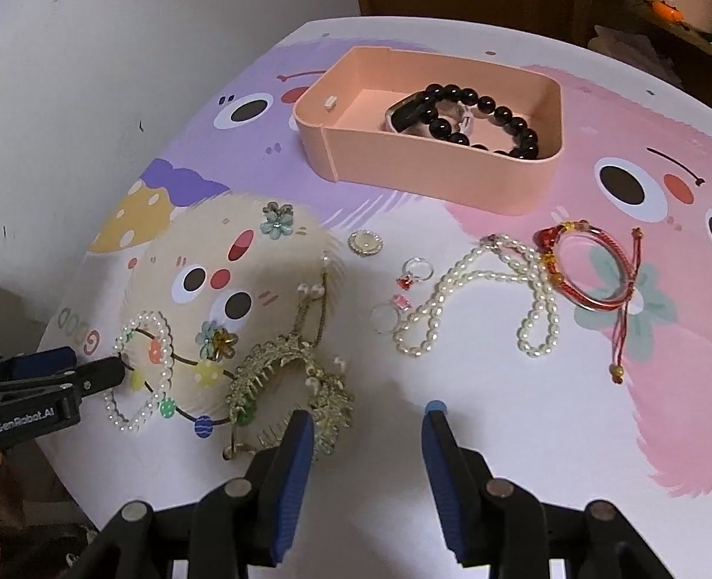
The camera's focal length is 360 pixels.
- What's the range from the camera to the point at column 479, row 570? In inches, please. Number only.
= 5
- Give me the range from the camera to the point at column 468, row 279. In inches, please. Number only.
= 7
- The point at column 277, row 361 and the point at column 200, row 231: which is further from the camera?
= point at column 200, row 231
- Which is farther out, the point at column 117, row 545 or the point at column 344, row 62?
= point at column 344, row 62
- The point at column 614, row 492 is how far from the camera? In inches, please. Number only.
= 5
